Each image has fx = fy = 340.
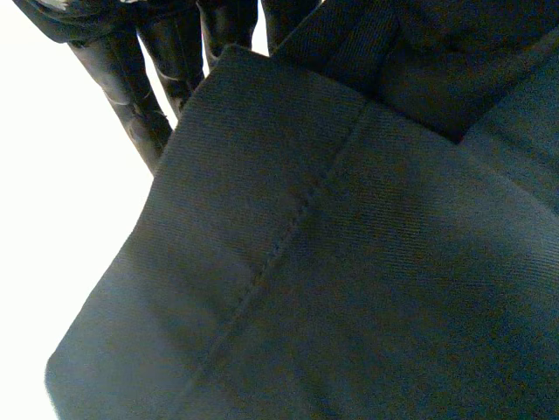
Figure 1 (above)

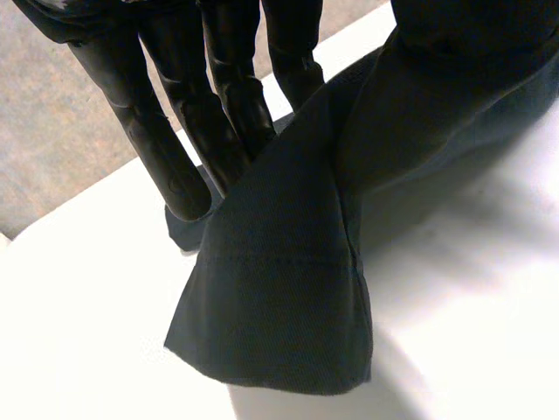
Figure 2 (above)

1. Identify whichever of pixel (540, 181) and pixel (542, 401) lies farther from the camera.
pixel (540, 181)
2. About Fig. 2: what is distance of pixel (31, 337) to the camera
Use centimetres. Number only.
39.2
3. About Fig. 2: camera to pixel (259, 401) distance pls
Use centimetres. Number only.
22.1
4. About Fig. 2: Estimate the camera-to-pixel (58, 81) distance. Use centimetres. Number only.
67.9
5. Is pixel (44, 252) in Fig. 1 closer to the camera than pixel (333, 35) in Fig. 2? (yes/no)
Yes.
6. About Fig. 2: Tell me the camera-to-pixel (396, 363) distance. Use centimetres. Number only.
20.5
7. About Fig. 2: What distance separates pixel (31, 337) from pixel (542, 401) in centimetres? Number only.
47.6
